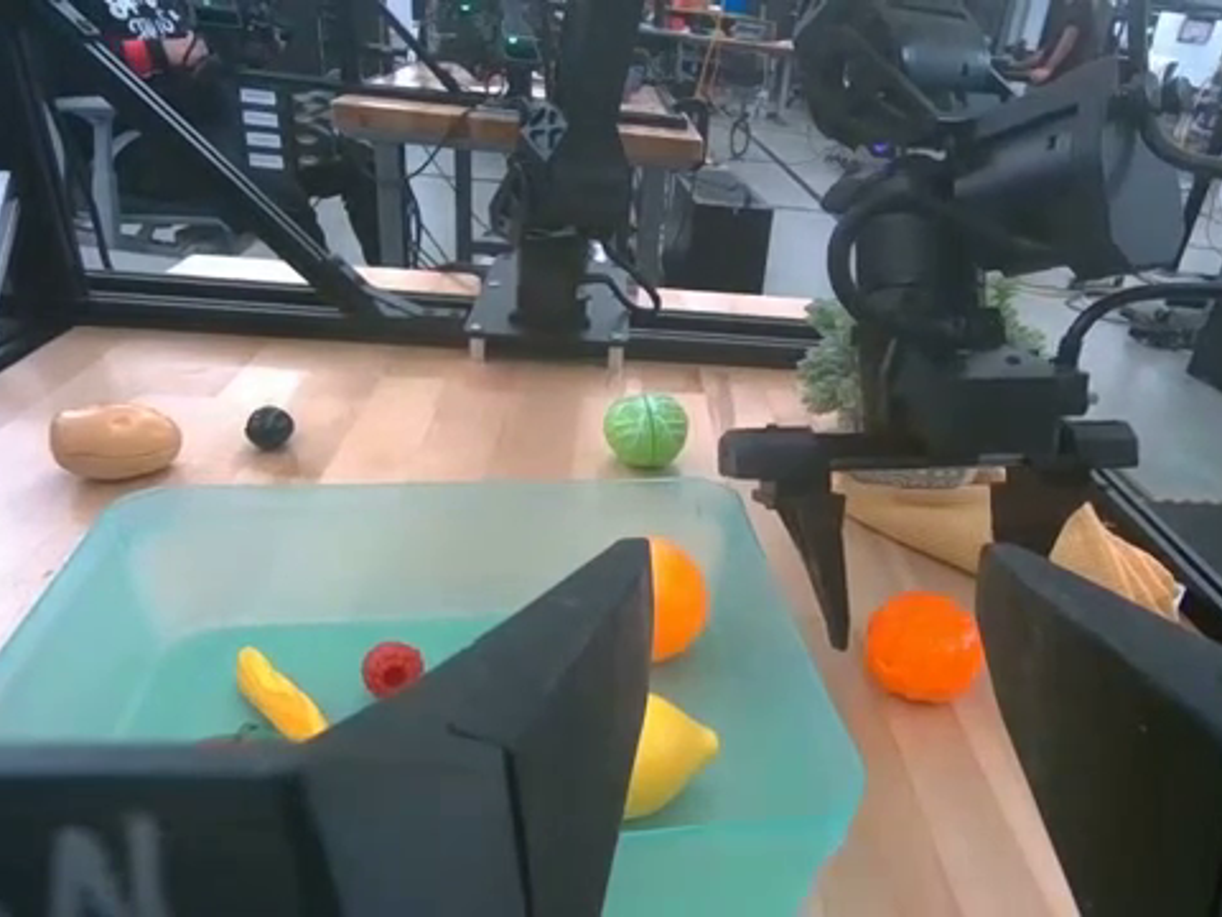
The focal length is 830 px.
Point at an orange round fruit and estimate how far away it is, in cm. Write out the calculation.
Position in the image: (925, 658)
Opposite edges: (924, 592), (924, 701)
Span in pixels = 701 - 592 = 109 px
Physical span ≈ 4.9 cm
Depth = focal length · physical span / span in pixels = 830 · 4.9 / 109 = 37.3 cm
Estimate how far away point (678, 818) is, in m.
0.300
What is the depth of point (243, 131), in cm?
181.3
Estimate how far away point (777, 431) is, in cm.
35.0
